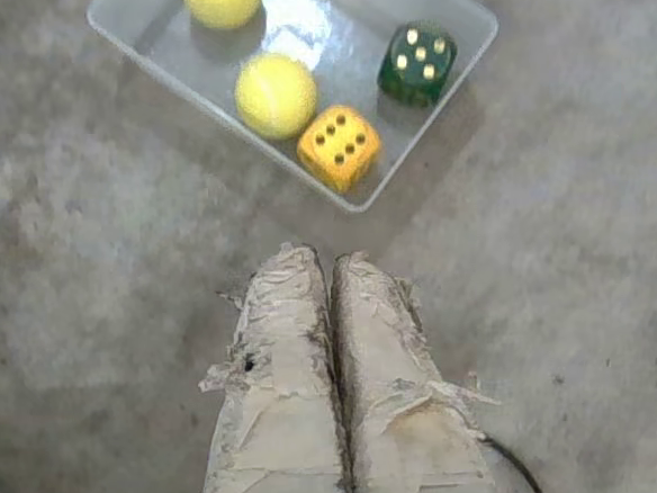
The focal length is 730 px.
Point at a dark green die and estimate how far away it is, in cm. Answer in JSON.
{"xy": [419, 61], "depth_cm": 55.1}
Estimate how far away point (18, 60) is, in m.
0.631
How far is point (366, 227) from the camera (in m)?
0.600
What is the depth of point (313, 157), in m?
0.555
